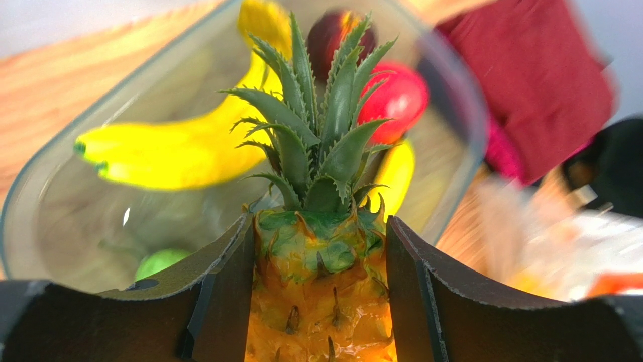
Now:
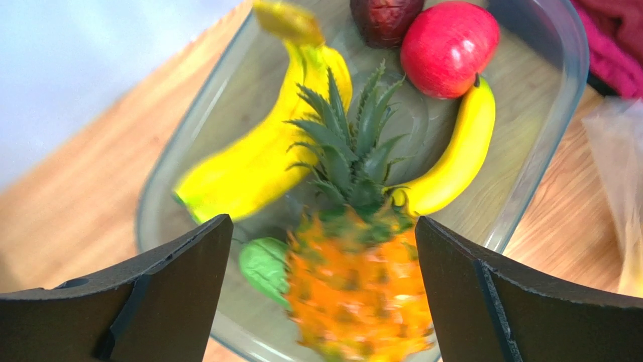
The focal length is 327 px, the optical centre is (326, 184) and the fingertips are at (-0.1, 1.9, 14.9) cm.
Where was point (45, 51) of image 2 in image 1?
out of view
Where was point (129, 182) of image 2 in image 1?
[1, 154]
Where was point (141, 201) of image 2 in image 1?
[18, 177]
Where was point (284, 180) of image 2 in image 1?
[217, 171]
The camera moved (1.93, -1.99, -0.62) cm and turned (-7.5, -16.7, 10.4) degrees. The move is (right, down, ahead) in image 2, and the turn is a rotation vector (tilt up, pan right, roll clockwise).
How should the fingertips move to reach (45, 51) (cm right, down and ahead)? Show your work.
Match in image 1: out of view, so can't triangulate
Depth by eye ≈ 24.5 cm
Right of the camera ≈ -21.3 cm
Down from the camera ≈ -10.1 cm
Offset = (right, down, depth) - fingertips = (-21.3, -10.1, 24.5) - (-0.1, 1.9, 14.9) = (-21.2, -12.0, 9.6) cm
Would closing now pinch that exact spot? no
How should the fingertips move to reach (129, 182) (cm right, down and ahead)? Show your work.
Match in image 1: (1, 154)
Lens distortion: small
Without the rotation = (1, 154) rotated by (7.5, 16.7, -10.4) degrees = (146, 161)
Shift in y = 161 - 182 = -21 px
Pixels from centre = 161 - 184 = -23 px
Depth = (focal length · move down - pixels from centre · move ahead) / shift = (327 · (-1.99) - (-23) · (-0.62)) / (-21) = (-650.73 - 14.26) / (-21) = -664.99 / (-21) = 31.7 cm
Right of the camera ≈ -19.3 cm
Down from the camera ≈ -0.1 cm
Offset = (right, down, depth) - fingertips = (-19.3, -0.1, 31.7) - (-0.1, 1.9, 14.9) = (-19.2, -2.0, 16.8) cm
Would closing now pinch that exact spot? no
